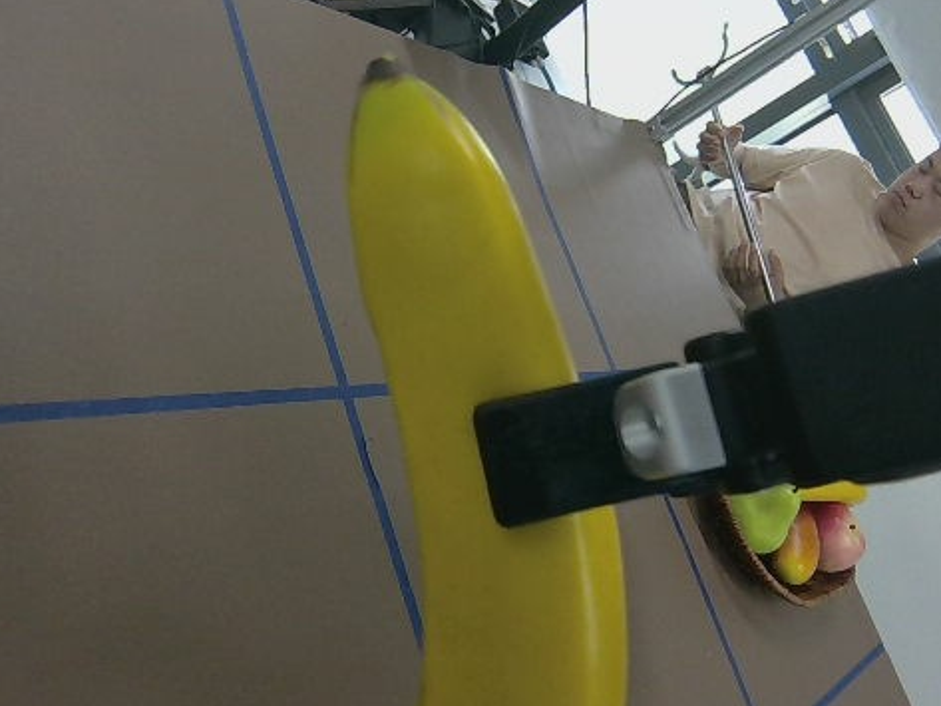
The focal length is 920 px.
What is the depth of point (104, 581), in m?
0.49
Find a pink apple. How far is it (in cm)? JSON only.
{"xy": [842, 537], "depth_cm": 106.9}
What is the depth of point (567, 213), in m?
1.09
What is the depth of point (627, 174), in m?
1.27
